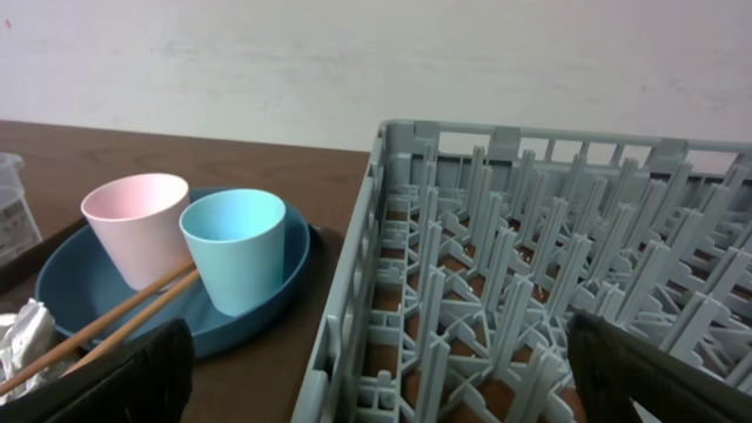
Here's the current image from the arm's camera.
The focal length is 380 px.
If a marble started at the light-blue cup and rolled straight toward the right edge of the photo, would it cross the photo's centre line? yes
If this photo were cropped to just its right half, would most of the light-blue cup survive the crop? no
